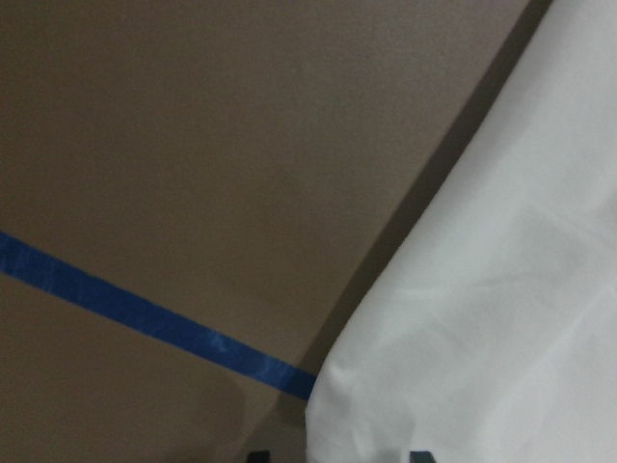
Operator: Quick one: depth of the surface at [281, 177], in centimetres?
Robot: ~15 centimetres
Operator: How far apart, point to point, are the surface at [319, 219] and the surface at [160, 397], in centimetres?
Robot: ~8 centimetres
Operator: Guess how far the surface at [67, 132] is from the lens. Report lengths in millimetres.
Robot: ~123 millimetres
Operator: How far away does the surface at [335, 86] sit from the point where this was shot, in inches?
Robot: ~6 inches
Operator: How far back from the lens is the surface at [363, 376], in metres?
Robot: ~0.17 metres
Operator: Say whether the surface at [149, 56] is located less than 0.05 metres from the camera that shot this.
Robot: No
